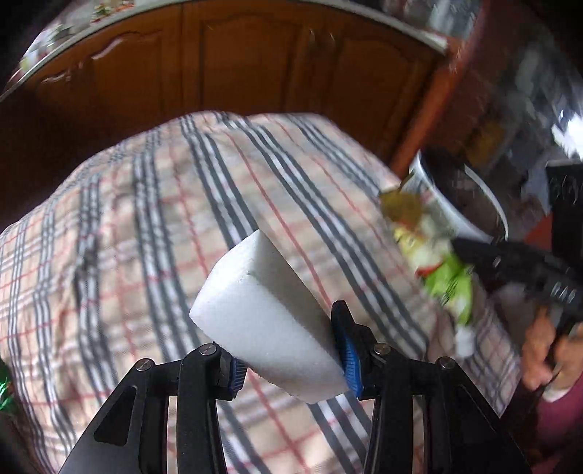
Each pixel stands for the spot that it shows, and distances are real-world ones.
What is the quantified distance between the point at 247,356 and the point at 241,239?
0.087 meters

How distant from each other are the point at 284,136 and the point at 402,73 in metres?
0.762

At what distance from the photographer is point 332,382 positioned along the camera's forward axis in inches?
3.37

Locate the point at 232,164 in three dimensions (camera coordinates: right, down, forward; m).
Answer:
(-0.055, -0.074, 0.188)

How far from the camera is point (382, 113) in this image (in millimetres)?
751

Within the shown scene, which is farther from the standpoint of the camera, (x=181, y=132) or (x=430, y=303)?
(x=181, y=132)

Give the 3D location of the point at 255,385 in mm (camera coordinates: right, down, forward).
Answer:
(-20, 71, 103)

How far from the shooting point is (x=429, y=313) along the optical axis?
5.49 inches

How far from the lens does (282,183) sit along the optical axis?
0.184 metres

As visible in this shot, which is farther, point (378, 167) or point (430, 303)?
point (378, 167)

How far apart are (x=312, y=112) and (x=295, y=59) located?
8.71 inches

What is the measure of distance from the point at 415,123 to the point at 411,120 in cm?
2.0

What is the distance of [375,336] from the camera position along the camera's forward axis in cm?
12.7

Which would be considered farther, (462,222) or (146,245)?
(462,222)

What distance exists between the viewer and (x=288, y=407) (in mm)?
98

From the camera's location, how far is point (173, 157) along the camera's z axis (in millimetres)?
183

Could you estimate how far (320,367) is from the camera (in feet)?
0.269
